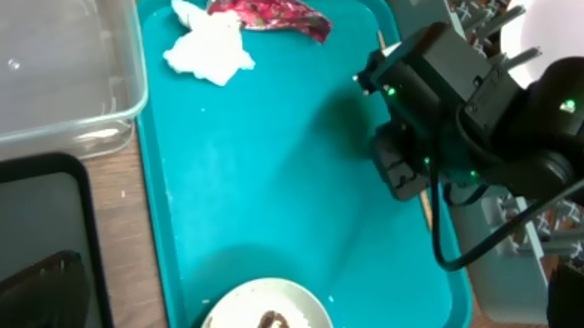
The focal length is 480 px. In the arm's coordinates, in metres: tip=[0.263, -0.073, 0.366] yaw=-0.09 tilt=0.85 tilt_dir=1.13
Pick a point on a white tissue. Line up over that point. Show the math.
White tissue: at (208, 54)
Going straight down, the gripper lands at: (164, 271)
Offset right in the picture ≈ 0.020 m
Offset up in the picture ≈ 0.202 m
Picture right, in the arm's axes = (cos(yaw), sin(yaw)) = (cos(-0.09), sin(-0.09)) = (0.996, -0.090)
Picture up, in the arm's axes = (-sin(yaw), cos(yaw)) = (0.090, 0.996)
Move = offset right · picture right + offset up · picture up = 0.020 · (0.996, -0.090) + 0.202 · (0.090, 0.996) = (0.038, 0.199) m
New position = tip + move = (0.263, -0.073) + (0.038, 0.199) = (0.301, 0.126) m
Distance to move = √(0.038² + 0.199²) = 0.203 m
Lined up before the move (within 0.02 m)? 0.203 ≥ 0.02, so no
